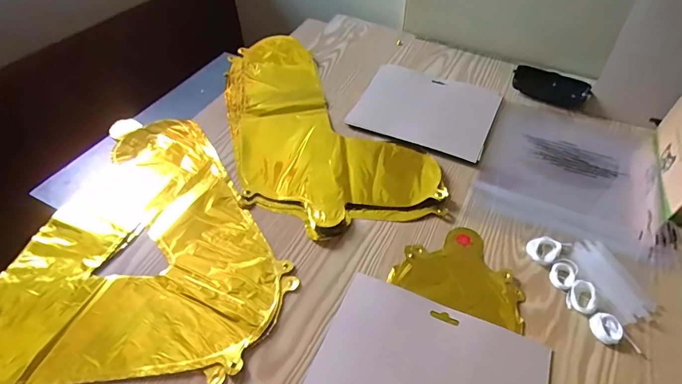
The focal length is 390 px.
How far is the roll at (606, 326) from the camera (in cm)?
36.6
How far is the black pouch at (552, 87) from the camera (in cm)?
61.1
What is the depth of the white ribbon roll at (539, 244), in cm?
42.3
